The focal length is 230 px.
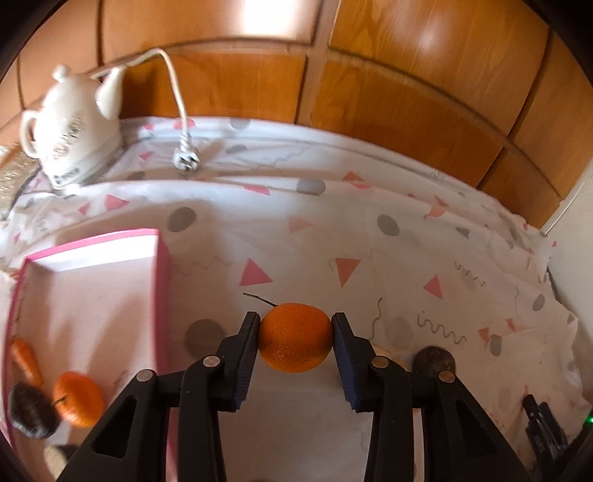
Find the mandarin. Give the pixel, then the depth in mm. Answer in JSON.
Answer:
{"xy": [294, 337], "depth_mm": 102}

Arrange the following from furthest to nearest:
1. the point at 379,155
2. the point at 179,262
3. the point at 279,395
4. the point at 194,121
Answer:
the point at 379,155 > the point at 194,121 > the point at 179,262 > the point at 279,395

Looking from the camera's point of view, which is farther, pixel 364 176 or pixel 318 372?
pixel 364 176

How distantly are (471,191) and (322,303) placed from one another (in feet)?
1.316

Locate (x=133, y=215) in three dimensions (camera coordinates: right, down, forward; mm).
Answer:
(-160, -41, 183)

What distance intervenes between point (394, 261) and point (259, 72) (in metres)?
0.305

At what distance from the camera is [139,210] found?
18.7 cm

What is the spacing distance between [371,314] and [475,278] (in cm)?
18.6

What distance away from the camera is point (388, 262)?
0.214 m

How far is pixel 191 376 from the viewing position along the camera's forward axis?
0.062 m

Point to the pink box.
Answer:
(96,297)

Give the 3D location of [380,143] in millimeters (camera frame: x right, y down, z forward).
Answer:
(139, -185, 317)

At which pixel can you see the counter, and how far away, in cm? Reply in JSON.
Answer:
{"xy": [371, 237], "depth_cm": 22.7}

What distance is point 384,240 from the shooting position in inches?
8.98

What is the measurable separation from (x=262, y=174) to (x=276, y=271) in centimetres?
13.1

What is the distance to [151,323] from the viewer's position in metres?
0.110

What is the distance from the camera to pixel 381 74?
226 mm

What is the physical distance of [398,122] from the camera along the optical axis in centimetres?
28.3

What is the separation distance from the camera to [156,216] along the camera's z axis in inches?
7.51

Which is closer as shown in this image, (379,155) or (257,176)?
(257,176)
